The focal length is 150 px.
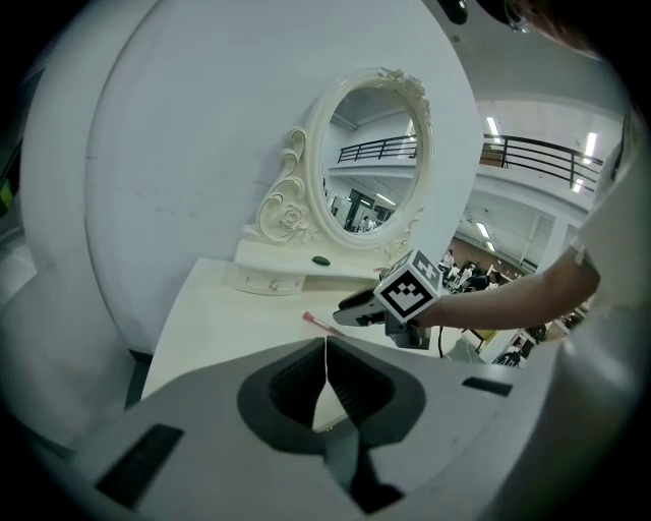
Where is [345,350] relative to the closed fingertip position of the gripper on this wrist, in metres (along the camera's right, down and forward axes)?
(0.005, 0.000, -0.027)

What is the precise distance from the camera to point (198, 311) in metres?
0.251

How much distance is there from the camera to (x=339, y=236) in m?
0.512

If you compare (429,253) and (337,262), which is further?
(429,253)

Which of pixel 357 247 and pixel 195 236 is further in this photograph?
pixel 357 247

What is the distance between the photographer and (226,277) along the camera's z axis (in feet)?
1.244

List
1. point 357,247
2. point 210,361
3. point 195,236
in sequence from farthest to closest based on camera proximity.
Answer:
point 357,247
point 195,236
point 210,361

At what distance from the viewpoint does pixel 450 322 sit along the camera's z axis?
19.5 cm

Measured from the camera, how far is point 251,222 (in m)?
0.433

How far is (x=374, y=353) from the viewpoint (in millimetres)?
74

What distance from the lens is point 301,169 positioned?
373mm

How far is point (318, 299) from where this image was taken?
44.4cm

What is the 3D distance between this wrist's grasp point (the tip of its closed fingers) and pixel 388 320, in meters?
0.142

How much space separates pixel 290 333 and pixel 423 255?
0.286 metres

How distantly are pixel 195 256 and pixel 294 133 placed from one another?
0.460m

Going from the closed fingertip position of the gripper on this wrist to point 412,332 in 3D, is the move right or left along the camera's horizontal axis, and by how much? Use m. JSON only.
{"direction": "right", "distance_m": 0.143}

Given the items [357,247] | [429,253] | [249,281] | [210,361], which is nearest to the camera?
[210,361]

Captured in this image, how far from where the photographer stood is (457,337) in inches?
18.60

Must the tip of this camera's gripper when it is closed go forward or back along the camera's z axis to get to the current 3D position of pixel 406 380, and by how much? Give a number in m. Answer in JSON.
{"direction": "back", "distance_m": 0.060}

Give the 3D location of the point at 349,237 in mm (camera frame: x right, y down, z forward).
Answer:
(92, -83, 533)

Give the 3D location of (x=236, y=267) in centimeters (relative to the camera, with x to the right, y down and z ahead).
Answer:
(-19.9, 1.4, 32.6)

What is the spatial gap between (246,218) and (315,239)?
0.738ft

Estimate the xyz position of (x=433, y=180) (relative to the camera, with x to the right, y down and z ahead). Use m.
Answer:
(0.527, -0.384, 0.590)

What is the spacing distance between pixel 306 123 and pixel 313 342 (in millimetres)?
480

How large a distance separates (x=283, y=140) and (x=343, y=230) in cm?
33.3

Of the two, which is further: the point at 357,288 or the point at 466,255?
the point at 466,255

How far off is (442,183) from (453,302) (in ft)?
2.513
